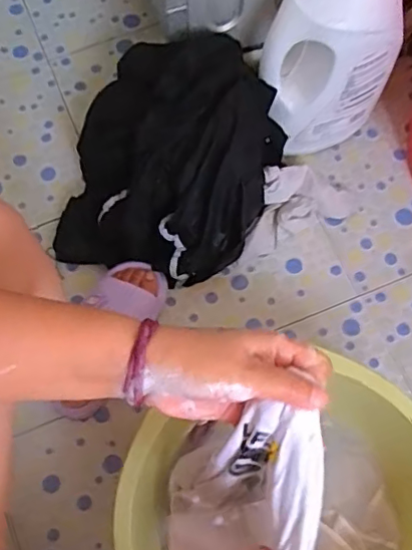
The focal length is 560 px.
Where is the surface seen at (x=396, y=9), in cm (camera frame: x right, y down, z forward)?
(23.5, -32.5, 74.6)

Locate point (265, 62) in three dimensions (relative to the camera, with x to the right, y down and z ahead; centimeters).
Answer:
(7.8, -28.0, 79.0)

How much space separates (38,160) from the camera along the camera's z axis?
954mm

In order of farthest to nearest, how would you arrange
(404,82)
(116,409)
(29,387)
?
1. (404,82)
2. (116,409)
3. (29,387)

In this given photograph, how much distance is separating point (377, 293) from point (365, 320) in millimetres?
49

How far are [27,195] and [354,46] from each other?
53.0 cm

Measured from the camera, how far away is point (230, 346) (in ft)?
1.080

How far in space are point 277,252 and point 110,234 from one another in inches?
10.18

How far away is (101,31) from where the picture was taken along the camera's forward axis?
3.479ft

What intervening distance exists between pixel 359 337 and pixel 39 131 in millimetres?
631

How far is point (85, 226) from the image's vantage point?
2.798ft

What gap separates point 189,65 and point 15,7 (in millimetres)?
480

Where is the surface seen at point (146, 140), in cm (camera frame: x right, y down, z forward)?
(-8.3, -18.0, 78.7)

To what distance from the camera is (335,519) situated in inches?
27.07

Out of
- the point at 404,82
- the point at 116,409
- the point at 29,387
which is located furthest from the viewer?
the point at 404,82

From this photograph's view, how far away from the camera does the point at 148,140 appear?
0.785 meters

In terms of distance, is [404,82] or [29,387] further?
[404,82]

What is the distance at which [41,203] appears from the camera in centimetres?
90.5

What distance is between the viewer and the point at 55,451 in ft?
2.514

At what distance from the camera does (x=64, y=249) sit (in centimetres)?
88.2

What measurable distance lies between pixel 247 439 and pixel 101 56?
0.862 meters

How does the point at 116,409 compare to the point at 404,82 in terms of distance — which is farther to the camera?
the point at 404,82
